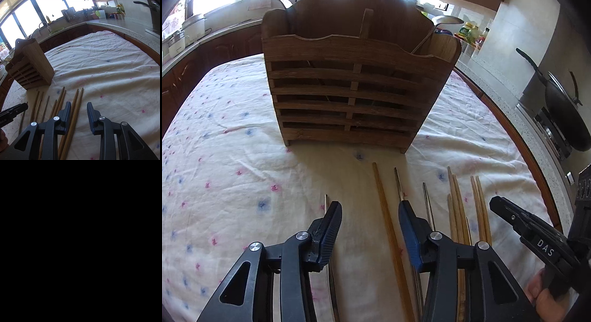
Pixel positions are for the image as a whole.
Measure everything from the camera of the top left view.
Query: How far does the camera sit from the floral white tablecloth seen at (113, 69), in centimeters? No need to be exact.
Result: 18
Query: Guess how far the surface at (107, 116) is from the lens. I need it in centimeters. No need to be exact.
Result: 11
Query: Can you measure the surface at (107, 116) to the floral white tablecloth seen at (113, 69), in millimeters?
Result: 118
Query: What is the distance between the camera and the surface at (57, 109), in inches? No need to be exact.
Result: 6
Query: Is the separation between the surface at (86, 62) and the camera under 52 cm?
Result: yep
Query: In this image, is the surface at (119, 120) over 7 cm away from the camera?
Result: yep
